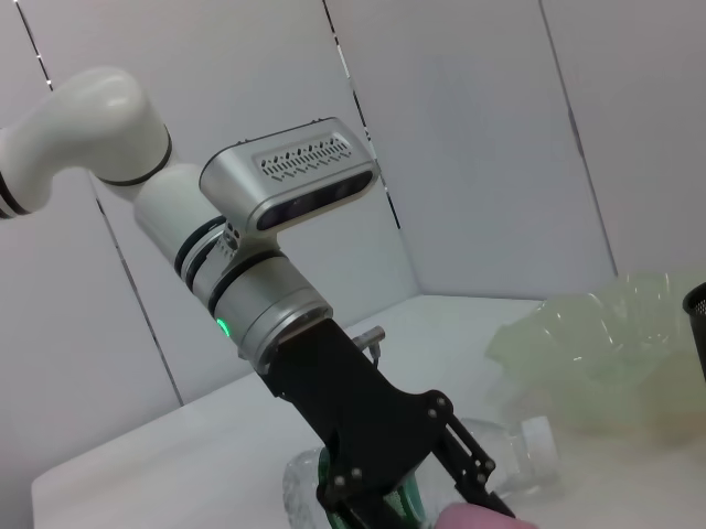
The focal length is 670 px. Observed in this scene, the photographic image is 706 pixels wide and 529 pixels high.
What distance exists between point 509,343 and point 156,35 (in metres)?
0.634

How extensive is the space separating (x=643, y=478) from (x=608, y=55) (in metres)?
0.387

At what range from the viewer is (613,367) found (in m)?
0.555

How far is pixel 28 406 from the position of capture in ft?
2.792

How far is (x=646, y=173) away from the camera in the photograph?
0.632 meters

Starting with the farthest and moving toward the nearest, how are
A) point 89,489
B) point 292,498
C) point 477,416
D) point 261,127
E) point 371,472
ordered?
point 261,127 > point 89,489 > point 477,416 > point 292,498 > point 371,472

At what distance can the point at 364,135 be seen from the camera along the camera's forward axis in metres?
1.029

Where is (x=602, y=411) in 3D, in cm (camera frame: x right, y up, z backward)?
(16.8, -10.1, -46.8)

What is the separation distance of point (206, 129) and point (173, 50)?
0.111m

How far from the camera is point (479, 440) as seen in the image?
421 mm

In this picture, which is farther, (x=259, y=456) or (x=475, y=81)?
(x=475, y=81)

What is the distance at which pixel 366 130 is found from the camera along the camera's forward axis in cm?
102.9

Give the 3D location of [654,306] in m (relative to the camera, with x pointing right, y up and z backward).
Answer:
(0.252, -0.035, -0.578)

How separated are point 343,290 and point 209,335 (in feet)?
0.706

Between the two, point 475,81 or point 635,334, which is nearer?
point 635,334

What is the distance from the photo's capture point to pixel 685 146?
588 mm

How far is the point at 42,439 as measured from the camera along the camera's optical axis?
85.6cm

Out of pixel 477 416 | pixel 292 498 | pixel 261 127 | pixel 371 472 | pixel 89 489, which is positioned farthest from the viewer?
pixel 261 127

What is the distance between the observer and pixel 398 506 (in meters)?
0.414

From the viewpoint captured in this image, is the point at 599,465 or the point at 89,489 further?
the point at 89,489

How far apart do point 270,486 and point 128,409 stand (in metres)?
0.398

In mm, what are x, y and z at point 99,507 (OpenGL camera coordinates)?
(-256, -238, -663)

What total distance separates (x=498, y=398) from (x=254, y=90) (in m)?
0.582
